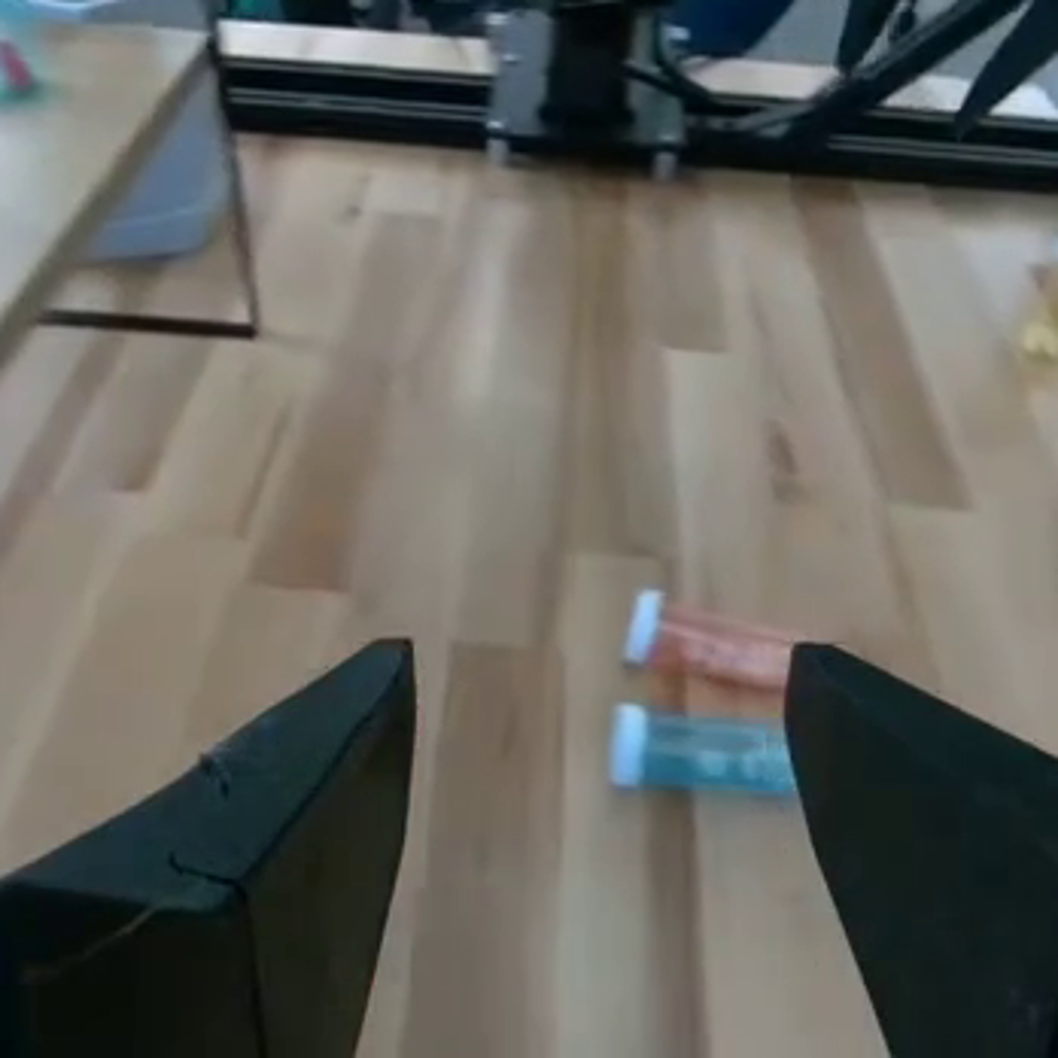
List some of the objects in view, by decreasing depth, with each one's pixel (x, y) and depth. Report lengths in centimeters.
- pink bottle: [664, 636], 37.3 cm
- light blue bottle: [652, 749], 32.0 cm

